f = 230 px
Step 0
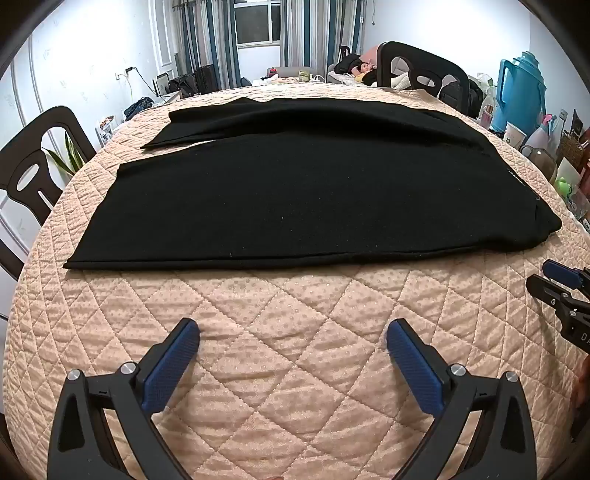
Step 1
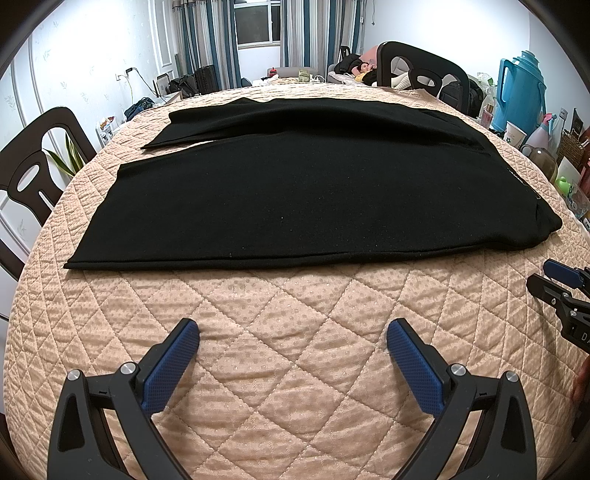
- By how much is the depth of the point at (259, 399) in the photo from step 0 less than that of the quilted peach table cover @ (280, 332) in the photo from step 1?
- 24 mm
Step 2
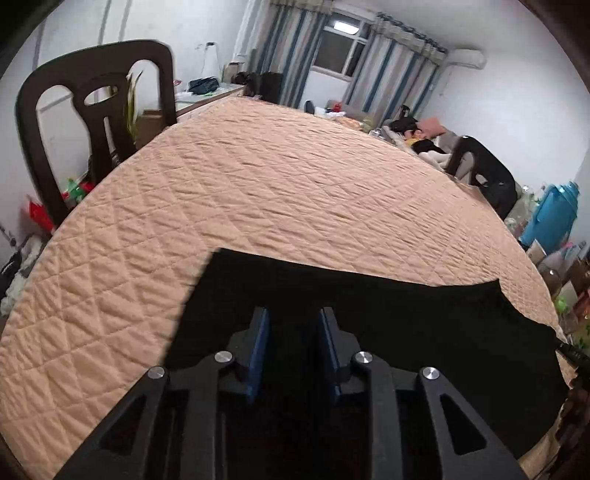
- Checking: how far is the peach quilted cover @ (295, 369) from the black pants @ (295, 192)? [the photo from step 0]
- roughly 135 mm
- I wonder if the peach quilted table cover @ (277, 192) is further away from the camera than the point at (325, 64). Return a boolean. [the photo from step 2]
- false
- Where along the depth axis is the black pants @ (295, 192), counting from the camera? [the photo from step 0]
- roughly 185 mm
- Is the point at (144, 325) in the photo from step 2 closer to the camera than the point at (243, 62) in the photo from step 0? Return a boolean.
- true
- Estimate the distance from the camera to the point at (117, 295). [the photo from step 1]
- roughly 137 mm
